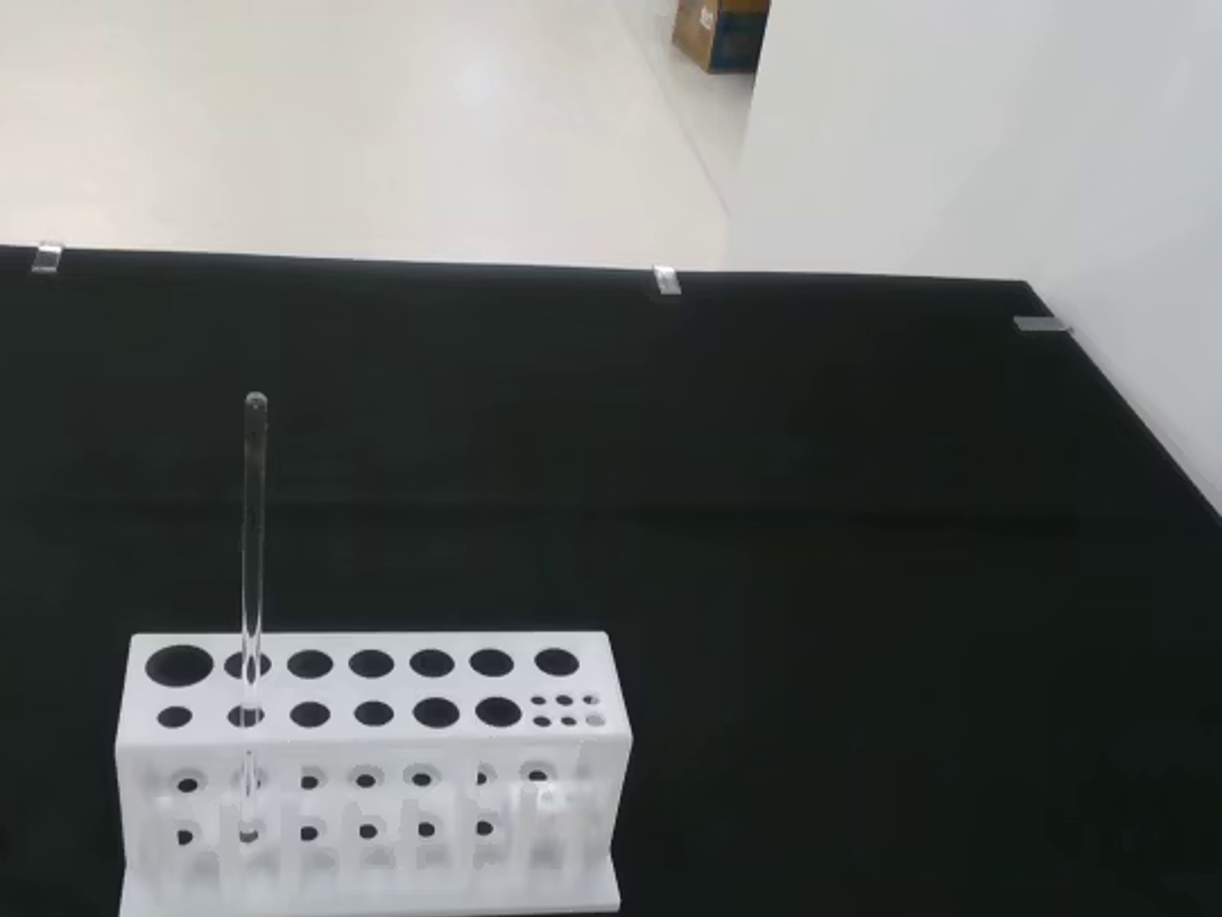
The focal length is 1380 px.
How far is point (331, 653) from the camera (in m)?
0.65
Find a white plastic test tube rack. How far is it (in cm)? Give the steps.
Pixel: (419, 775)
Opposite edges: (121, 782), (621, 779)
Size in the image = sqrt((621 - 121)^2 + (782 - 779)^2) = 500 px
Actual size ≈ 22.5 cm
Distance from the camera = focal length * actual size / size in the image = 1380 * 22.5 / 500 = 62.1 cm
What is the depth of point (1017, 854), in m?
0.71
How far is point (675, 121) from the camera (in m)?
3.16
